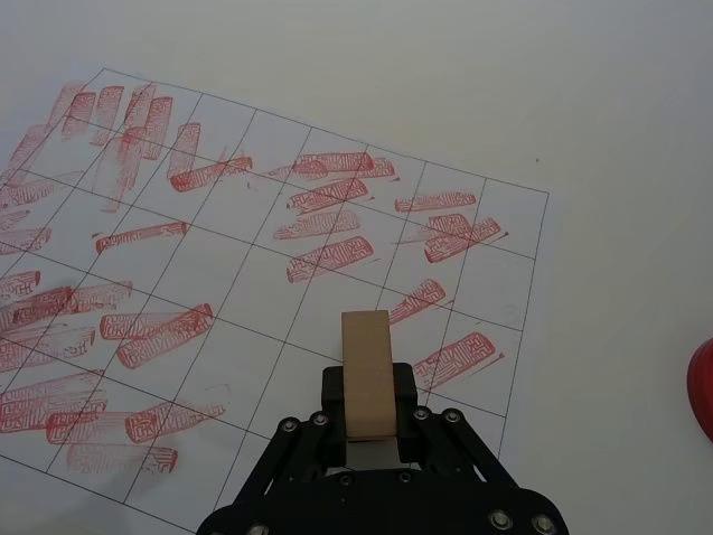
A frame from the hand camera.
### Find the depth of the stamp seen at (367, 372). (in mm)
165 millimeters

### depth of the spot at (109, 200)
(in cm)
22.0 centimeters

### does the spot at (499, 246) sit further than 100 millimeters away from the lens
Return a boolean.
true

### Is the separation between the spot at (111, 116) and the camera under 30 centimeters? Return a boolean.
true

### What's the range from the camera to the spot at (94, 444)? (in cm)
17.4 centimeters

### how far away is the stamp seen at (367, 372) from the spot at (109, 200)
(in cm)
15.7 centimeters

